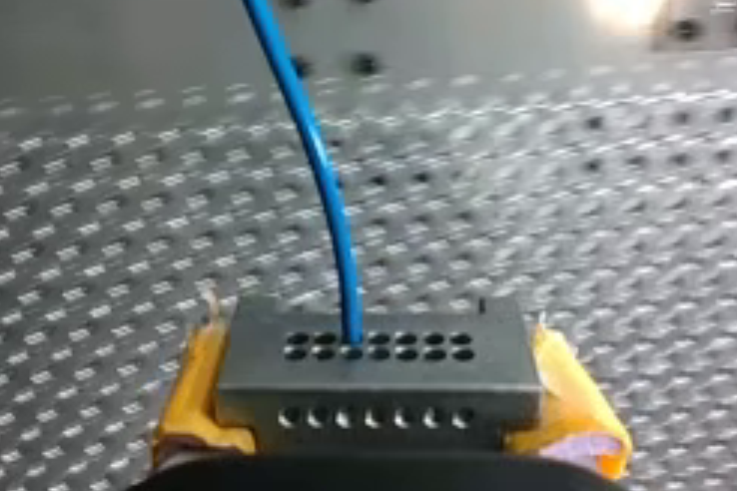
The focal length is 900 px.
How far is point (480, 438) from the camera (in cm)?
11.8
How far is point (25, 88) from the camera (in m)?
0.392
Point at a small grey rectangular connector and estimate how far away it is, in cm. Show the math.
Pixel: (429, 390)
Endpoints: (220, 374), (534, 374)
Apparent size = 534 - 220 = 314 px
Real size: about 4.1 cm
Depth = focal length * real size / apparent size = 900 * 4.1 / 314 = 11.8 cm
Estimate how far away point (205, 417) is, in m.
0.118
